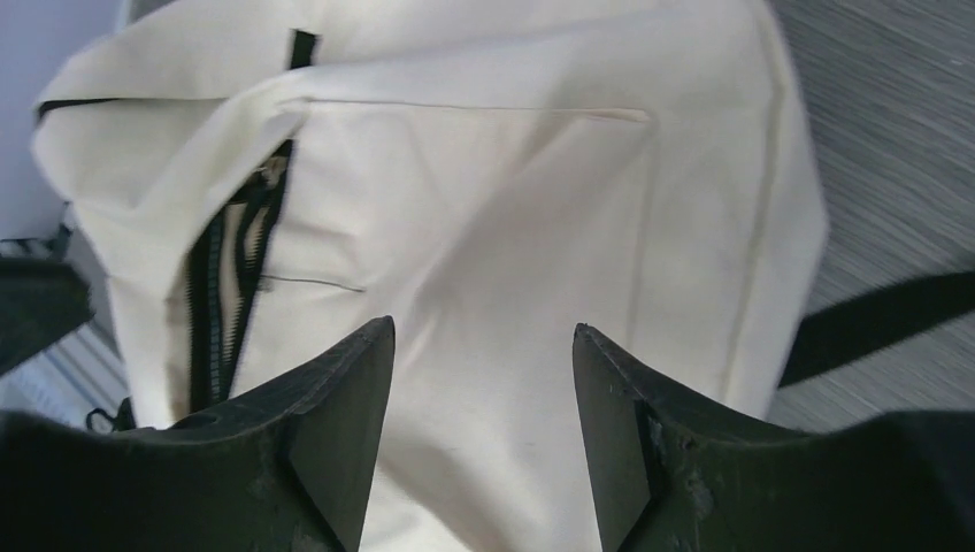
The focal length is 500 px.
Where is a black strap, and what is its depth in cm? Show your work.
Position in the image: (874, 322)
Opposite edges: (862, 293), (884, 348)
Size in the image = sqrt((884 - 862)^2 + (348 - 293)^2) = 59 px
Real size ≈ 2.7 cm
Distance = focal length * real size / size in the image = 500 * 2.7 / 59 = 22.9 cm
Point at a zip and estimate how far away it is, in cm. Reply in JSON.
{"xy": [213, 298], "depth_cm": 20.4}
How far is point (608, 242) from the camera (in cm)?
16.9
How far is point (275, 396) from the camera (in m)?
0.088
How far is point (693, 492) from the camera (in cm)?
6.1
